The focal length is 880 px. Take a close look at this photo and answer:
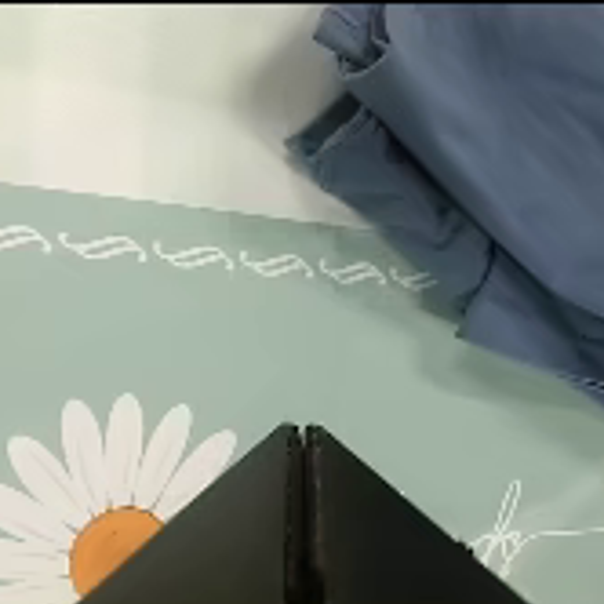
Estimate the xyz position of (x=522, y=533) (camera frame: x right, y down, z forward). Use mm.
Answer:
(103, 109, 407)

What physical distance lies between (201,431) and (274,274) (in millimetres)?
69

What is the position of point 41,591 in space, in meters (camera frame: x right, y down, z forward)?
(-0.092, 0.102, 0.308)

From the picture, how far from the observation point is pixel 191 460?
13.17 inches

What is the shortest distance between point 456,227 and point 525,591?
175mm

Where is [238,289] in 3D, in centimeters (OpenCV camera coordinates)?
(-2.5, -0.5, 34.5)

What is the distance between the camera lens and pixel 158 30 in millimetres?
333

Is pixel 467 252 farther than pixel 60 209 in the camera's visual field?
Yes

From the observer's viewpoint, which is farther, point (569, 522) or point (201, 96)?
point (569, 522)

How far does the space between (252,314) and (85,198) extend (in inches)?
3.08

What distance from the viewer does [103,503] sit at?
1.045 ft

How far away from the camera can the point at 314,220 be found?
361mm

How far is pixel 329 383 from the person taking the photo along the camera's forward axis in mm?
362

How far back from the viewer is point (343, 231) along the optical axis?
36.7 cm

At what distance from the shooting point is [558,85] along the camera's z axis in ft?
1.242

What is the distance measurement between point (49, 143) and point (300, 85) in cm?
10.5

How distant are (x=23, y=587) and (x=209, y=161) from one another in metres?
0.170

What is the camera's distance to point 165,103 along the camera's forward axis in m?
0.333

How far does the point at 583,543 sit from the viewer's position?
424 millimetres

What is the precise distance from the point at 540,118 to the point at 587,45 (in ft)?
0.116
